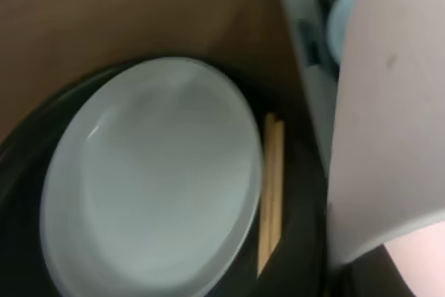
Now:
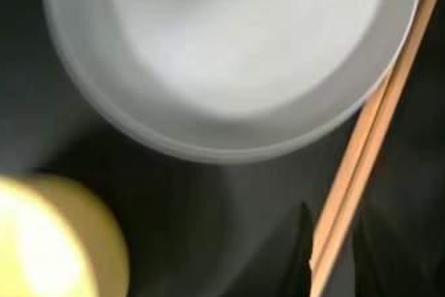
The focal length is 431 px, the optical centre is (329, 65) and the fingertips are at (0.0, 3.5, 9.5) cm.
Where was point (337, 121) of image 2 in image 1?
[237, 250]
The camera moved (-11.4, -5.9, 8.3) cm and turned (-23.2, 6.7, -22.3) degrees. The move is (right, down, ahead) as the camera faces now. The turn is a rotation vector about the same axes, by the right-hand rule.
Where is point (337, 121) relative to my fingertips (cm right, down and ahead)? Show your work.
Same point in image 1: (237, 250)
Lens distortion: small
Corrected for the turn = (237, 250) rotated by (23.2, -6.7, 22.3) degrees = (162, 17)
Shift in x = 162 - 337 = -175 px
Pixels from centre = 162 - 329 = -167 px
Depth = (focal length * move right - pixels from centre * move ahead) / shift = (431 * (-11.4) - (-167) * 8.3) / (-175) = (-4913.4 - (-1386.1)) / (-175) = -3527.3 / (-175) = 20.2 cm
Right of the camera = (x - centre x) * depth / focal length = (337 - 329) * 20.2 / 431 = 0.4 cm
Down from the camera = (y - centre y) * depth / focal length = (121 - 65) * 20.2 / 431 = 2.6 cm
From the fingertips = (right, down, depth) - fingertips = (0.4, 2.6, 20.2) - (0.0, 3.5, 9.5) = (0.4, -0.9, 10.7) cm
Between the fingers? no
